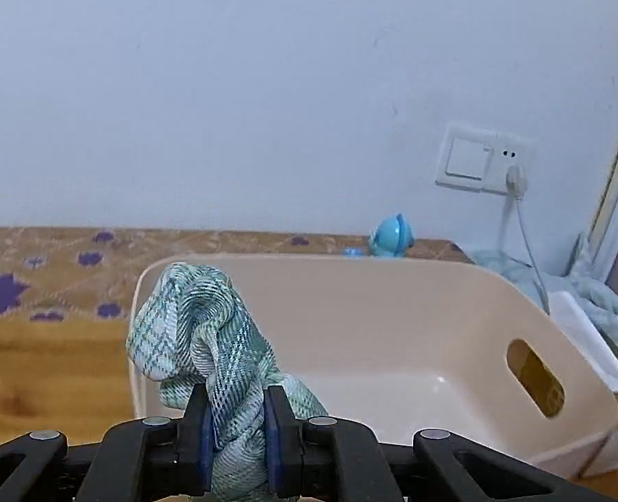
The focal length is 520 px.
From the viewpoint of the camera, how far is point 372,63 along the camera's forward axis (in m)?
0.622

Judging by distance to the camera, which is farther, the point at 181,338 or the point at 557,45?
the point at 557,45

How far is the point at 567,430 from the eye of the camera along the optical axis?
32.2 cm

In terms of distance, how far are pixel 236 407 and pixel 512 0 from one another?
71.2 centimetres

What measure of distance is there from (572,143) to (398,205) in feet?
1.141

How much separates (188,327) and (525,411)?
0.335 metres

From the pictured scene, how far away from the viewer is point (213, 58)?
0.562m

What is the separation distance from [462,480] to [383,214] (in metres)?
0.667

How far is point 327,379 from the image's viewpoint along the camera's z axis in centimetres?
43.0

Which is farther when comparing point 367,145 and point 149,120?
point 367,145

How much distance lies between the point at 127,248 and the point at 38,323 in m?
0.171

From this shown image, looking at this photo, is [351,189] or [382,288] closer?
[382,288]

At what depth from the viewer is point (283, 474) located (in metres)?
0.099

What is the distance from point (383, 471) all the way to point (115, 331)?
16.07 inches

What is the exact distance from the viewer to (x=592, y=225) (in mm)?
886

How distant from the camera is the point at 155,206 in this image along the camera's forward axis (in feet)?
2.053

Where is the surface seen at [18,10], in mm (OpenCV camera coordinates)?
(-312, -275, 460)

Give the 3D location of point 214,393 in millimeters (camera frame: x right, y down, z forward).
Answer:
(-24, 37, 128)

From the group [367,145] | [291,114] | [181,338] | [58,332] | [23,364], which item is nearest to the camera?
[181,338]

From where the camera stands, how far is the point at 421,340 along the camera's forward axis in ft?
1.454

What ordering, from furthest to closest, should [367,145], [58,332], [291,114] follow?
[367,145] → [291,114] → [58,332]

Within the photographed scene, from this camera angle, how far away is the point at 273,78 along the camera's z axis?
59.5 centimetres

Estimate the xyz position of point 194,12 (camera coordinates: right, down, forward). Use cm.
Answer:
(-12.2, -27.2, 52.9)
